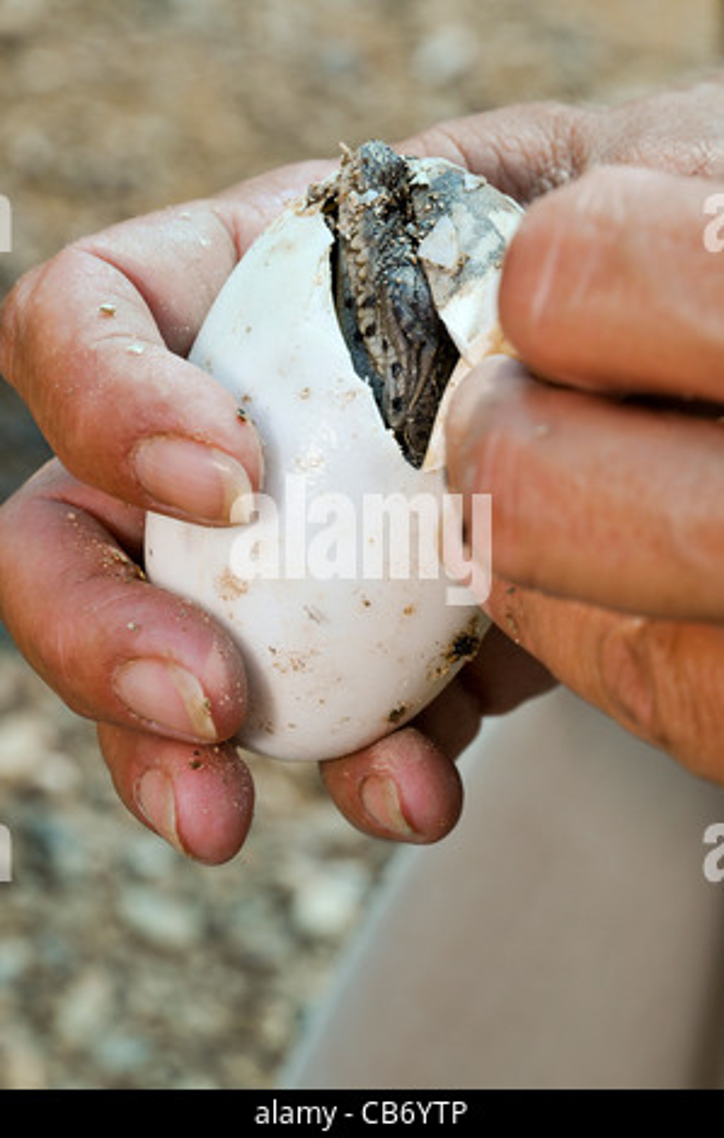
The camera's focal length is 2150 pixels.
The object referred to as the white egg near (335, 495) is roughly 2.9 inches long.
